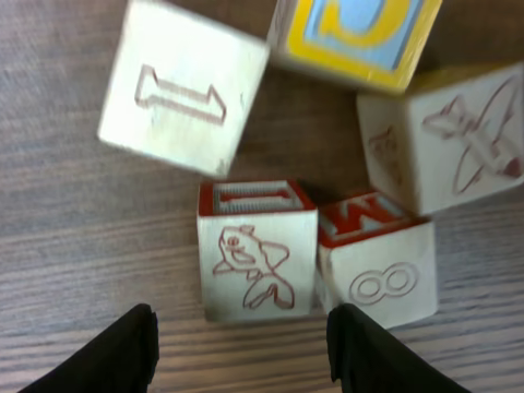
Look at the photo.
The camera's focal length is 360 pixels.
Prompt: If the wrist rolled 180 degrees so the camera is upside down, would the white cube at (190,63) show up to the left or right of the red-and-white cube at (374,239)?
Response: Right.

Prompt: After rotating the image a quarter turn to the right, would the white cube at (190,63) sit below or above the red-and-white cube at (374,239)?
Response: Above.

